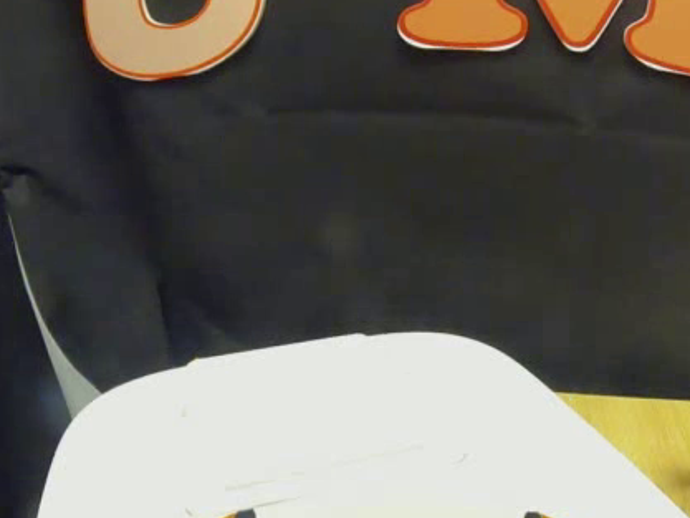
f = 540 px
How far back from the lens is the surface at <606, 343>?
493 mm or so.
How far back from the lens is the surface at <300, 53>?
506 mm or so.
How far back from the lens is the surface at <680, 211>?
424 mm or so.
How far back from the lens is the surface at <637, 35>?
378 mm or so.
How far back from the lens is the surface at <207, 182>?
609 mm or so.
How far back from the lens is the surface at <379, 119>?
500 mm or so.
